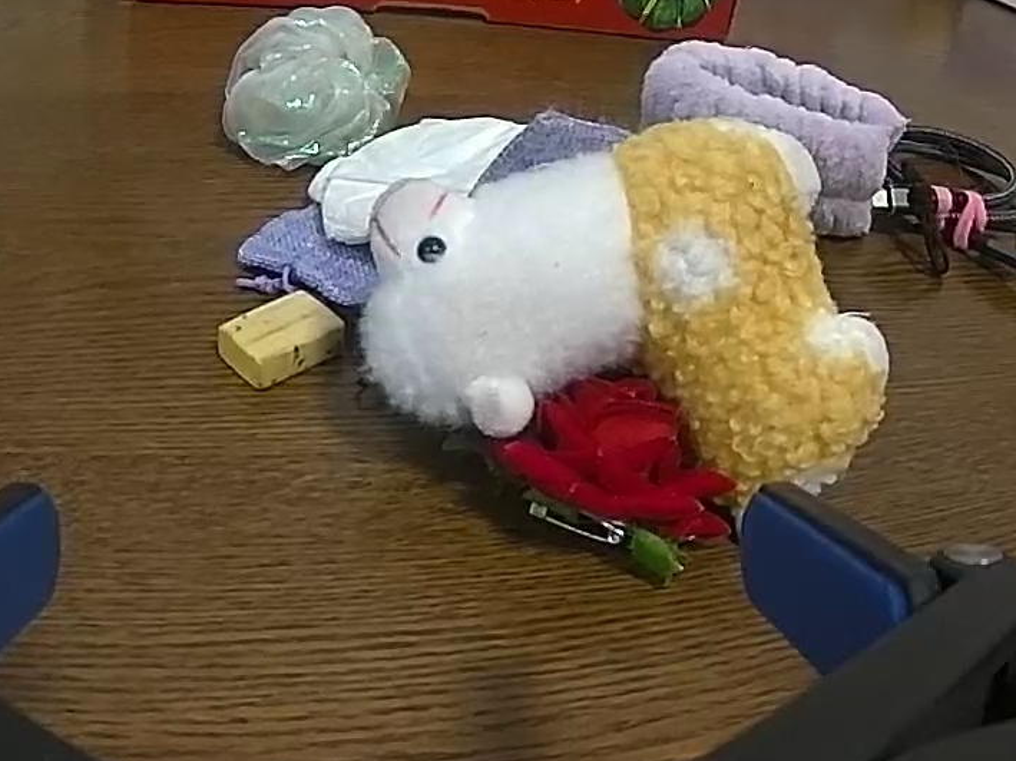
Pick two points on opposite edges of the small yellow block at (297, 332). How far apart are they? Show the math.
Actual size ≈ 3.6 cm
Opposite edges: (225, 364), (338, 315)
Size in pixels = √((338 − 225)² + (364 − 315)²) = 123 px
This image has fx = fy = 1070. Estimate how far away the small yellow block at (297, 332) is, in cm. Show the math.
Distance from the camera = focal length × actual size ÷ size in pixels = 1070 × 3.6 ÷ 123 = 31.3 cm
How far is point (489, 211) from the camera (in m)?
0.255
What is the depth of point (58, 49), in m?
0.497
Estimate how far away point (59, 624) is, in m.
0.224
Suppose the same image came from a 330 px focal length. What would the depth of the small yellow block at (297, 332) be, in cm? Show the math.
Distance from the camera = focal length × actual size ÷ size in pixels = 330 × 3.6 ÷ 123 = 9.7 cm
